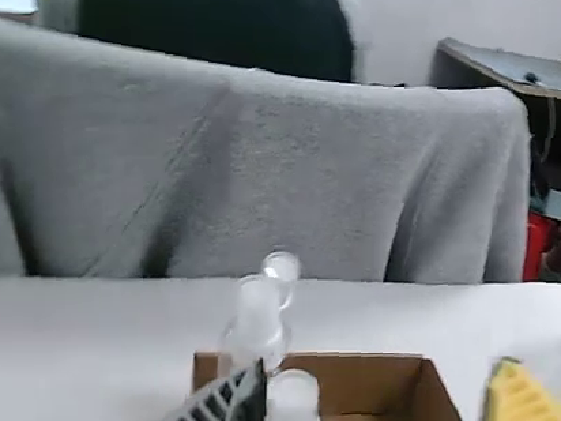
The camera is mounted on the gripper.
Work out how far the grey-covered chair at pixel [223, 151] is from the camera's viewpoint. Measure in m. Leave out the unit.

0.512

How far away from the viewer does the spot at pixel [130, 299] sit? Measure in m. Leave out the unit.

0.531

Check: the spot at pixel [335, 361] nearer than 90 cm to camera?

Yes.

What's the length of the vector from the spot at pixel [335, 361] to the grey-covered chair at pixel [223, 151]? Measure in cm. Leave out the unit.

19.9

